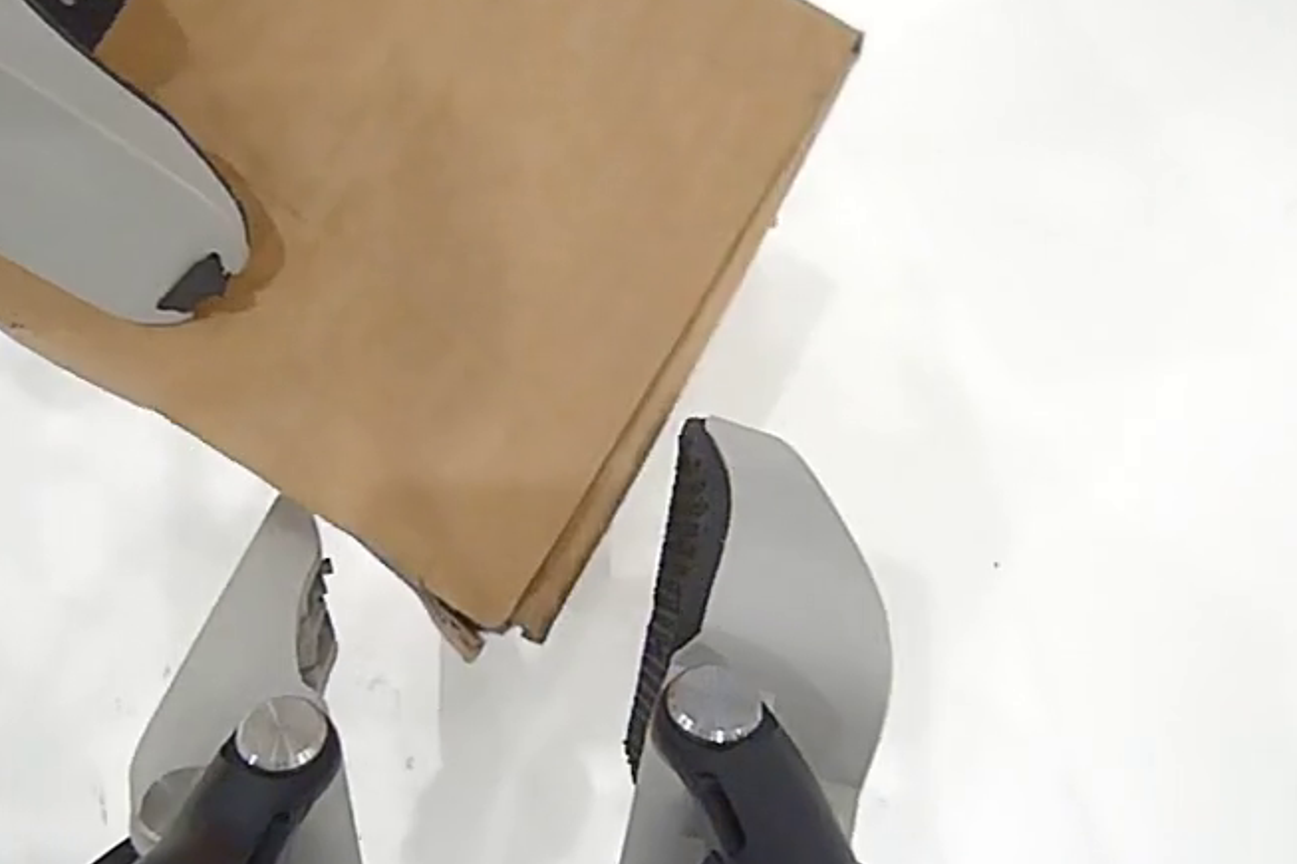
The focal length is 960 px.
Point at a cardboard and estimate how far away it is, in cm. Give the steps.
Location: (509, 132)
Endpoints: (113, 26), (696, 358)
Size in the image = sqrt((696 - 113)^2 + (358 - 26)^2) = 671 px
Physical size: about 8.3 cm
Distance from the camera = focal length * physical size / size in the image = 960 * 8.3 / 671 = 11.9 cm
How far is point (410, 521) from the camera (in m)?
0.108
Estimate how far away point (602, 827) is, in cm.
17.9
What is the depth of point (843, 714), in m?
0.091
